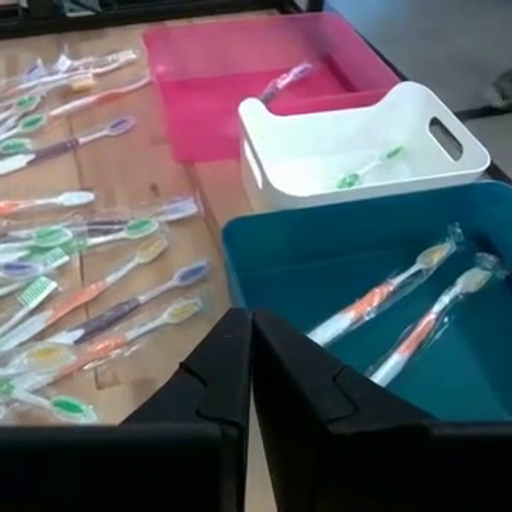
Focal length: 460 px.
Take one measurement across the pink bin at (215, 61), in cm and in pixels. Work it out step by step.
Real size ≈ 26.8 cm
Opposite edges: (160, 97), (389, 70)
Apparent size = √((389 - 160)² + (97 - 70)²) = 231 px
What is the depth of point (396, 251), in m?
0.418
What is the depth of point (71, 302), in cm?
37.6
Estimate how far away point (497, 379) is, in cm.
34.4
